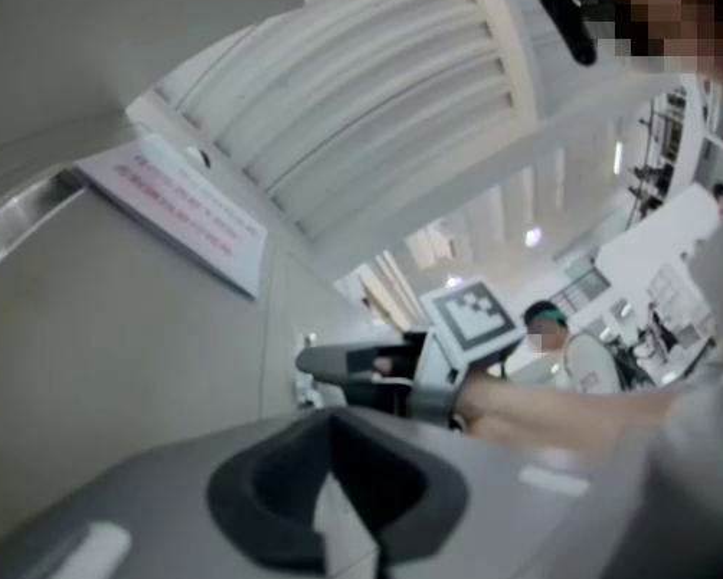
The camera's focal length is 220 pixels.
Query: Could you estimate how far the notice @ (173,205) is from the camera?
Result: 16.0 centimeters.
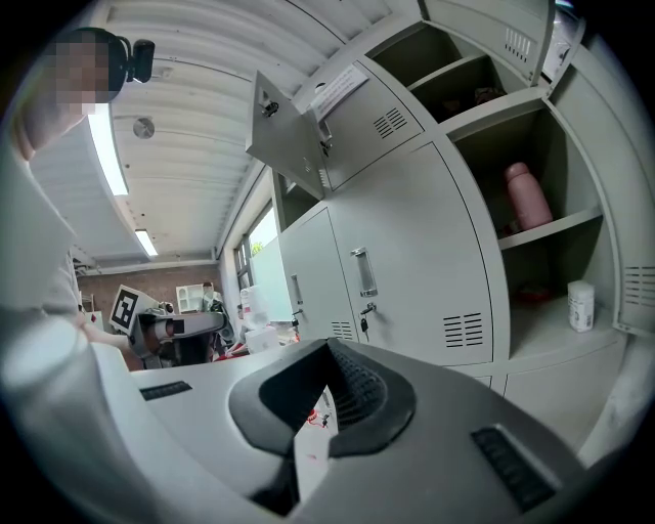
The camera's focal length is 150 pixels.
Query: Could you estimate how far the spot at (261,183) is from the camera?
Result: 179.7 centimeters.
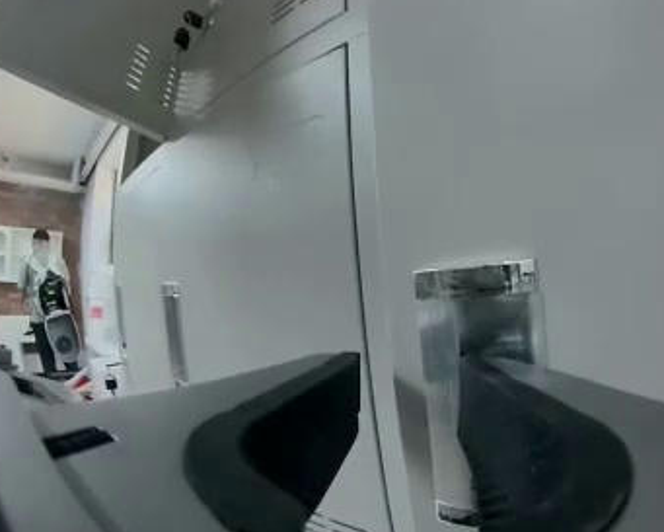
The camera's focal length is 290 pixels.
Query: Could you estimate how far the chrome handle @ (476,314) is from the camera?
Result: 11.6 centimeters.
